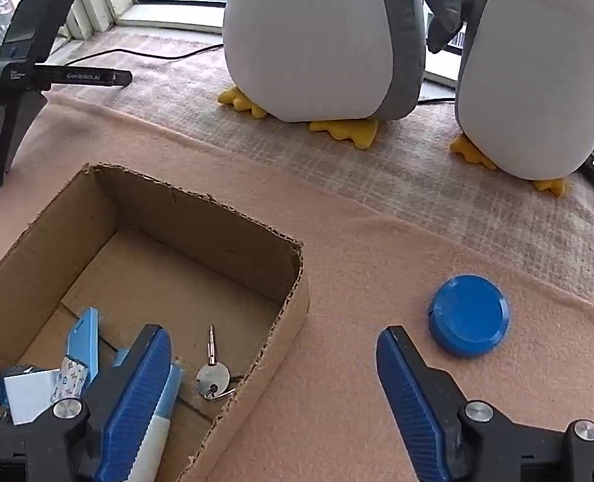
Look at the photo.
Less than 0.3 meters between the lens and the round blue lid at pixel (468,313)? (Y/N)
Y
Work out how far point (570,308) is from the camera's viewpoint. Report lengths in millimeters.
218
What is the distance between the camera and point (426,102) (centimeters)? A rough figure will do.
34
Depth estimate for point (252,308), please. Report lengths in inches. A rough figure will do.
9
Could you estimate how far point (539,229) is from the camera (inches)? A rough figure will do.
10
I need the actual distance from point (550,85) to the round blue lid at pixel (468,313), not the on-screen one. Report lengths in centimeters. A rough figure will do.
16
